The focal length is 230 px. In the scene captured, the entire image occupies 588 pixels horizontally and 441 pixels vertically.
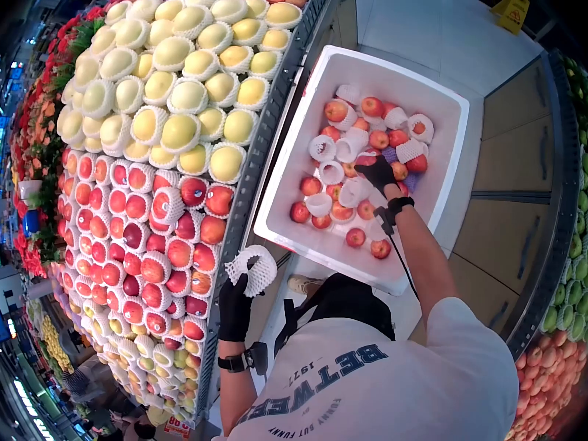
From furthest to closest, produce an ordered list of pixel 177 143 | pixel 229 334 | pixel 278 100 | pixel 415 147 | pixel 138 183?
pixel 415 147
pixel 278 100
pixel 138 183
pixel 177 143
pixel 229 334

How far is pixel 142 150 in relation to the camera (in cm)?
47.0

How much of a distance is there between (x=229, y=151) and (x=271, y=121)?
157 mm

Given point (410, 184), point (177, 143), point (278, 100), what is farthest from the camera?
point (410, 184)

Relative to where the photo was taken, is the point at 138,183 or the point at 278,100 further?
the point at 278,100

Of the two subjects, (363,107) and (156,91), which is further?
(363,107)

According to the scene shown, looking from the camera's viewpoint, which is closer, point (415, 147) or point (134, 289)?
point (134, 289)

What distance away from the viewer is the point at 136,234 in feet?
1.752

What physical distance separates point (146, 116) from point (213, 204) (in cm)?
28.1

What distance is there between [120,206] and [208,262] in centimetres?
32.9

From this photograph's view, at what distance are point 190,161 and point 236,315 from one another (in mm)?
371

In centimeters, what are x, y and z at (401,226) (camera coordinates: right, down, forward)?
(23.4, 1.1, 45.7)

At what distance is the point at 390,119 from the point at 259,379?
0.839 metres

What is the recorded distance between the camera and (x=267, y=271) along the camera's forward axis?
44.5cm

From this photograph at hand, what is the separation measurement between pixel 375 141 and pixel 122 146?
0.754 m

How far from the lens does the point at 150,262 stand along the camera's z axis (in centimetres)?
50.0

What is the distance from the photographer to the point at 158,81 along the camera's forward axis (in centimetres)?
39.4

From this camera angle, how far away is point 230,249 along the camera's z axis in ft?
2.043

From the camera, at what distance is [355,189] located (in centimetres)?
76.4

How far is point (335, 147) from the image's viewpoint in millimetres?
710

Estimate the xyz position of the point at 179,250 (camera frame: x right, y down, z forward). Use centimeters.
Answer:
(-30.2, 7.8, 54.7)

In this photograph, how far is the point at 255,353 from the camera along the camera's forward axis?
39.5 cm

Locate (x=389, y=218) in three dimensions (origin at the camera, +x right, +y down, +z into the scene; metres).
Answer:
(0.225, -0.006, 0.505)
